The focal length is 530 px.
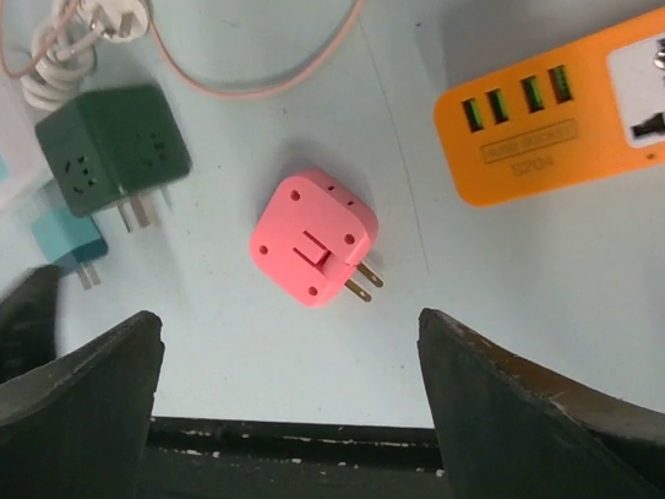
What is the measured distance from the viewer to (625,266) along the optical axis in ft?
0.762

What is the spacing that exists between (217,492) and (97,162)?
11.29 inches

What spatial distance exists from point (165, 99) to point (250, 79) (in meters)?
0.061

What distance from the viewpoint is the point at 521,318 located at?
0.260m

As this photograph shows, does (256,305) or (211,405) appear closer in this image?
(256,305)

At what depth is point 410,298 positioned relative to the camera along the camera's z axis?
281 mm

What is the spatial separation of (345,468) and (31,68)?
316mm

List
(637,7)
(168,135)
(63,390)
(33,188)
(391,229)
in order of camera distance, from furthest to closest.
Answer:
1. (33,188)
2. (168,135)
3. (391,229)
4. (637,7)
5. (63,390)

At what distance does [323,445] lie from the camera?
35.1 centimetres

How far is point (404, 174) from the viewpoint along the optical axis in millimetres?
259

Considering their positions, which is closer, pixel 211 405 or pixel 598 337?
pixel 598 337

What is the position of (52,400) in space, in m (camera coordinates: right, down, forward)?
(-0.044, 0.024, 0.079)

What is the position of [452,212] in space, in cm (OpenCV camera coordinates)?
(5.6, -1.7, 25.6)

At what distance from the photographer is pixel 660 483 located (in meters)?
0.056

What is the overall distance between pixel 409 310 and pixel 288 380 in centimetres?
10.4

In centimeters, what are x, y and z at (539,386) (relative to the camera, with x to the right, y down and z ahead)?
(3.5, 2.3, 9.2)

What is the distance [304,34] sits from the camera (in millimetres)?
255

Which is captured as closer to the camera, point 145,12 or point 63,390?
point 63,390

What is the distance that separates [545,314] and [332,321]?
0.376ft

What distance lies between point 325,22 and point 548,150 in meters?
0.119

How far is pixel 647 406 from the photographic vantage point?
24.9 centimetres

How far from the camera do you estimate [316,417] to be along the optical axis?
0.342 meters

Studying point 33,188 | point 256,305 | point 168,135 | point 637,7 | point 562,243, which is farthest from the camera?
point 33,188
